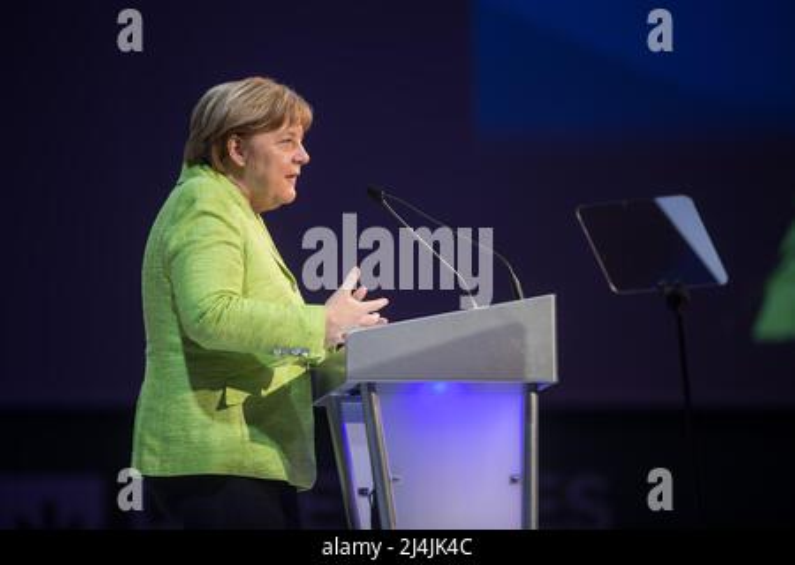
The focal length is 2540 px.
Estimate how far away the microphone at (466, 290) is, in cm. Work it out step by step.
Opposite edges: (371, 186), (481, 305)
Real span across the line of sight ≈ 36.0 cm
Span in pixels = √((481 - 371)² + (305 - 186)²) = 162 px
Depth = focal length · real span / span in pixels = 2540 · 36.0 / 162 = 564.4 cm
